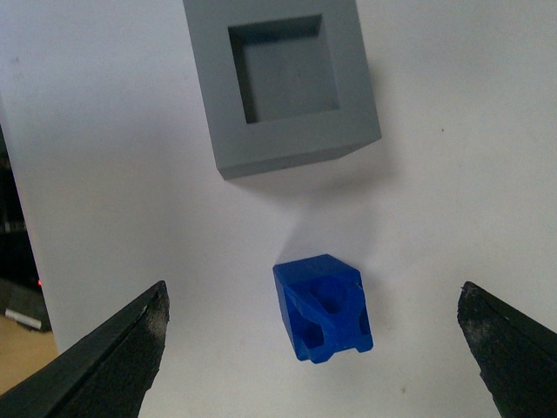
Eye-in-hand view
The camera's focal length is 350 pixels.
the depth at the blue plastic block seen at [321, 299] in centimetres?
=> 19.6 centimetres
